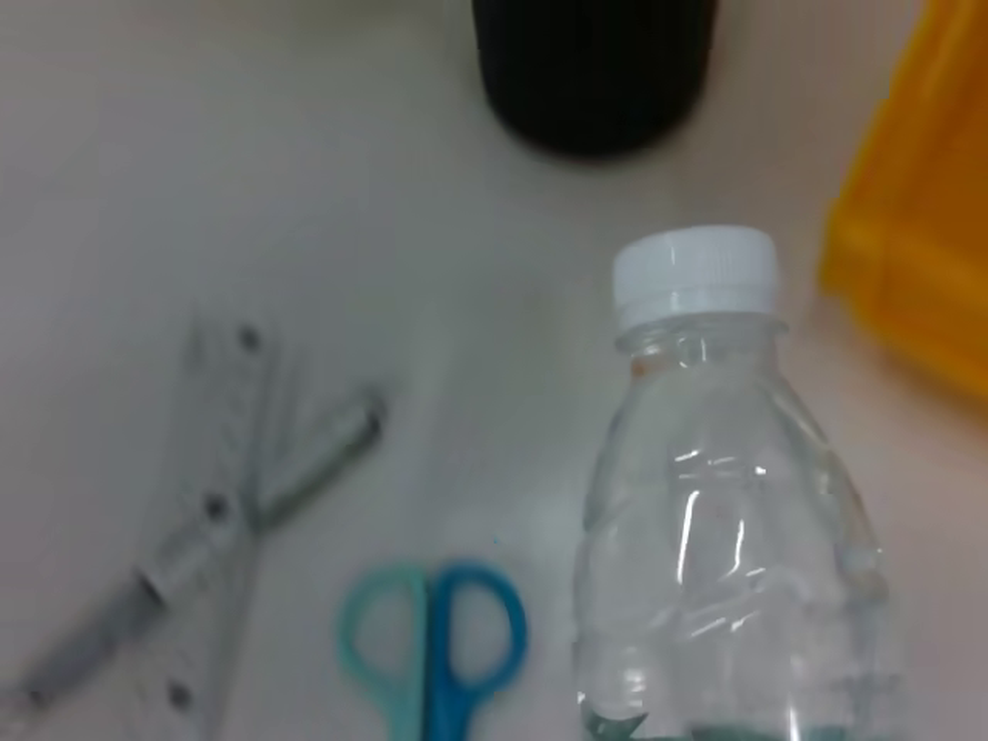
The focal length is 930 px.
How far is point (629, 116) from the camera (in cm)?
30.8
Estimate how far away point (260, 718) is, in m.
0.265
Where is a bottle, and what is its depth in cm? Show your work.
Location: (592, 77)
Edge pixels: (483, 78), (703, 78)
Size in pixels = 703 - 483 = 220 px
True size ~ 7.5 cm
Distance from the camera = focal length * true size / size in pixels = 930 * 7.5 / 220 = 31.7 cm
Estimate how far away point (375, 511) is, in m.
0.285
